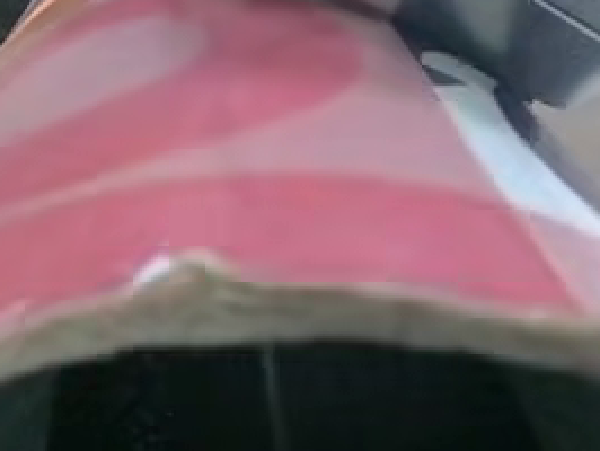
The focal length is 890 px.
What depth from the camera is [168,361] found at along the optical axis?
6.7 cm

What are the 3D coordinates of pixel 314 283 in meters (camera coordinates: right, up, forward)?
(0.001, -0.003, 0.042)

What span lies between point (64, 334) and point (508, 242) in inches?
0.94

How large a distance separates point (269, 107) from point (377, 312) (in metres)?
0.02

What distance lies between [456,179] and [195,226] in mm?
18

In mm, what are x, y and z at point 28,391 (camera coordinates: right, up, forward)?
(-19, -12, 63)

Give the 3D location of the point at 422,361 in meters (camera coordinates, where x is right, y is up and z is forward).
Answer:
(0.009, -0.010, 0.069)

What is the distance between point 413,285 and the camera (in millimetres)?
43

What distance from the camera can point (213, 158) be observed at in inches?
2.03

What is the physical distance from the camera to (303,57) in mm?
67

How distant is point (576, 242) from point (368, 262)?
15 mm

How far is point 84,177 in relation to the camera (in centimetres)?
5.3

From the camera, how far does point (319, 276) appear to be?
0.04m

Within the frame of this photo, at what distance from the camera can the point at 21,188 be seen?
0.178 feet

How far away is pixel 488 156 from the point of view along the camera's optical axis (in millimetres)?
62

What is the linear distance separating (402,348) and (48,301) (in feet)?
0.10

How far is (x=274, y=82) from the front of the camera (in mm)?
62
